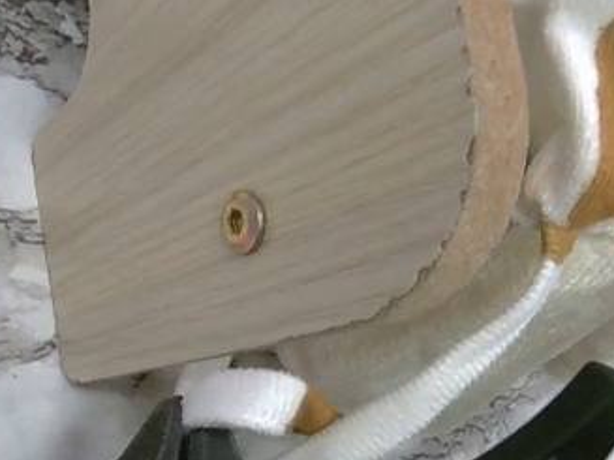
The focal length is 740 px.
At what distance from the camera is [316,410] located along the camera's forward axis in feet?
0.44

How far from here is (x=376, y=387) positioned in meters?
0.14

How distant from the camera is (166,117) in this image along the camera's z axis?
0.16m

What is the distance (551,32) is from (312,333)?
64 mm

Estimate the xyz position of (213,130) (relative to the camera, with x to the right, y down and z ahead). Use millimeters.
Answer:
(-18, -19, 146)

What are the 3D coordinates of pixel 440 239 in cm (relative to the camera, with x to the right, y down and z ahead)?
(1.8, 0.2, 10.5)

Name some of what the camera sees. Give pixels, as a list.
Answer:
- white tie (256, 397)

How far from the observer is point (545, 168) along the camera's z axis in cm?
13.3

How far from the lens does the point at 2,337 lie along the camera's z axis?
197 millimetres

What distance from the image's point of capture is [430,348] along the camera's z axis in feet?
0.46

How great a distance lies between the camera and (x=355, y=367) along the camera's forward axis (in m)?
0.15

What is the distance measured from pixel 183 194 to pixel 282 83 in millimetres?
37

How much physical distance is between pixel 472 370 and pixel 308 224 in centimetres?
4.2

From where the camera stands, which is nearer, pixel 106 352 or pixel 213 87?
pixel 213 87

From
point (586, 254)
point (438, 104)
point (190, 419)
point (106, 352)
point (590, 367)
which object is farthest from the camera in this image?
point (590, 367)

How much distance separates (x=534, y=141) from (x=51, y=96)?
151 millimetres

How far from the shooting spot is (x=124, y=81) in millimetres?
173

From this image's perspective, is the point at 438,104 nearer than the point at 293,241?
Yes
